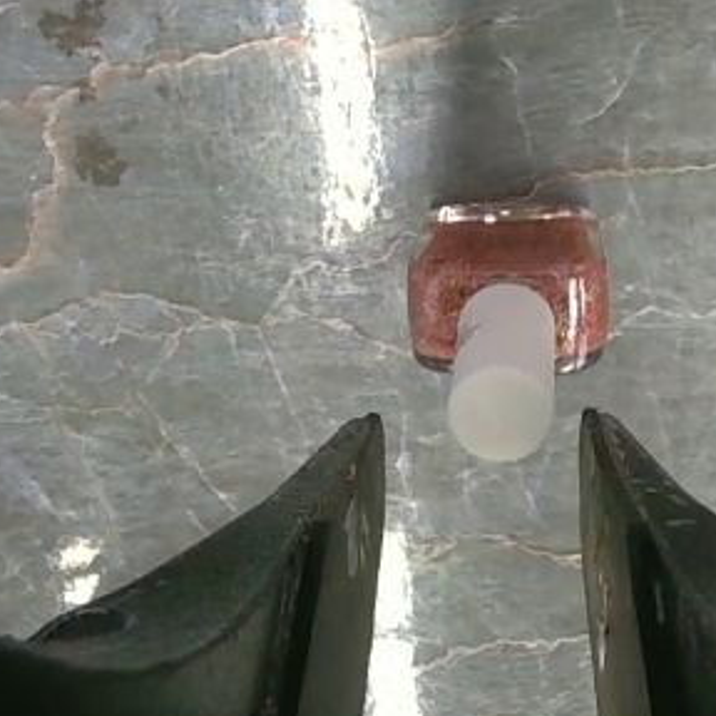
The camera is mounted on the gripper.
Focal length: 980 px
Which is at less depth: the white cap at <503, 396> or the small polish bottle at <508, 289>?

the white cap

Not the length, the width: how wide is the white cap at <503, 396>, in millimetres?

around 14 millimetres

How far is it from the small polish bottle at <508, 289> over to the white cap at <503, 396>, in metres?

around 0.029 metres

